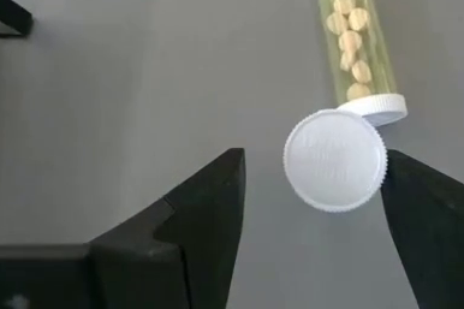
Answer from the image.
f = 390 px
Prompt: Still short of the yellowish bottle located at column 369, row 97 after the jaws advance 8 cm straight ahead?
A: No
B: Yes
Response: A: No

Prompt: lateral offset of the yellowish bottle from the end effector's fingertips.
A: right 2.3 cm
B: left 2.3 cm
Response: A: right 2.3 cm

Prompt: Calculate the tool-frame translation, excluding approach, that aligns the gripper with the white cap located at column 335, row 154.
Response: right 0.4 cm; up 0.9 cm

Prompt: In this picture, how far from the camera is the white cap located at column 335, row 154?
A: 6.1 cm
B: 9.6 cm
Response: B: 9.6 cm

